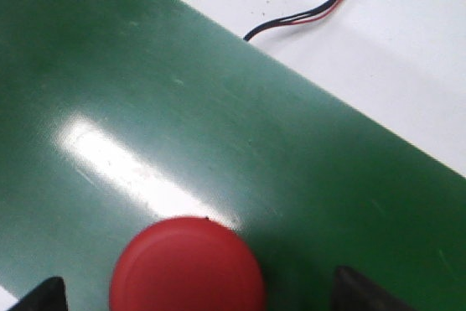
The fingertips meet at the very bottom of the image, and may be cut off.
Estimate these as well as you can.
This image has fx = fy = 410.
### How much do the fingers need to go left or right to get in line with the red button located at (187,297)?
left by 0.4 centimetres

